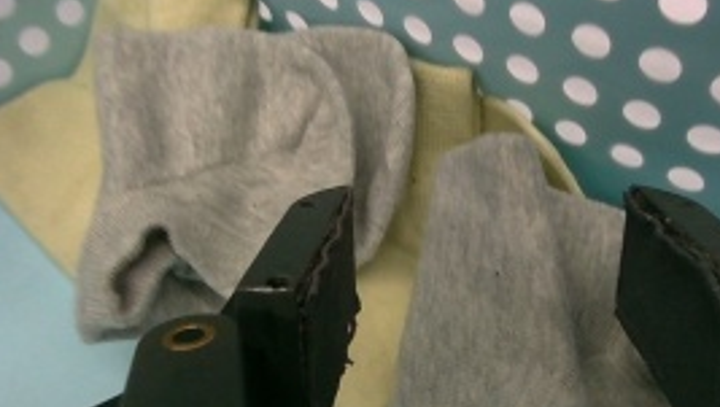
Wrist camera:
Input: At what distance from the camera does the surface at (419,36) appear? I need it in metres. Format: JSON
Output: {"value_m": 0.151}
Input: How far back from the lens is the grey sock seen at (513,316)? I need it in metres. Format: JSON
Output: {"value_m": 0.105}
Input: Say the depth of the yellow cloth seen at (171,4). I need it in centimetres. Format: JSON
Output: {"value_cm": 18.1}
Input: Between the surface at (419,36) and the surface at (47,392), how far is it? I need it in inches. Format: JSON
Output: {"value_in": 5.2}
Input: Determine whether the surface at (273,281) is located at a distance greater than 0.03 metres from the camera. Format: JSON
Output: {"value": true}
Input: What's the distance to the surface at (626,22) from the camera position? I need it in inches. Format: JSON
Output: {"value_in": 4.3}
